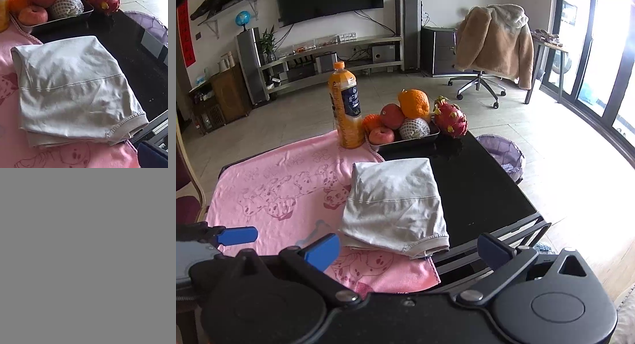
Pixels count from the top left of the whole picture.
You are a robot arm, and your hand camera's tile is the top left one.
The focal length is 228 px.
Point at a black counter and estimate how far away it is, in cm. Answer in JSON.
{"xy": [151, 69], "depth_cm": 58.9}
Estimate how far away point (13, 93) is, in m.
0.502
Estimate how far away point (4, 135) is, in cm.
42.8
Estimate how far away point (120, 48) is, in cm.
63.4
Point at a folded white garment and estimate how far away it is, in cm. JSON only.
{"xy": [72, 91], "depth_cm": 42.8}
